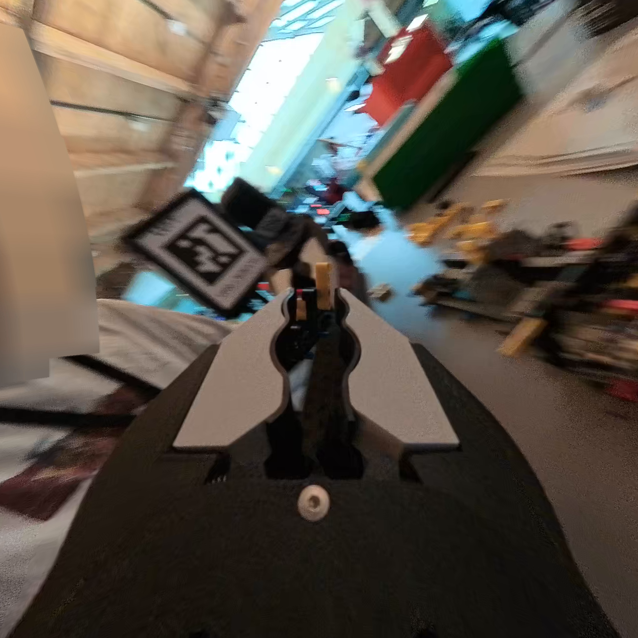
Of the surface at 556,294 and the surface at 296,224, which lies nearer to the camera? the surface at 556,294
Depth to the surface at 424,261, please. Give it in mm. approximately 355 millimetres
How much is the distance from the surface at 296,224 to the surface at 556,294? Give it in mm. approximately 265 millimetres
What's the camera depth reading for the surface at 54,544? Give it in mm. approximately 212 millimetres
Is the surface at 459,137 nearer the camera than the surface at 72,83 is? yes
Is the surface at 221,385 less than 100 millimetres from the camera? yes
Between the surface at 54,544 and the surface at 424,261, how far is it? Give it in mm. approximately 455 millimetres
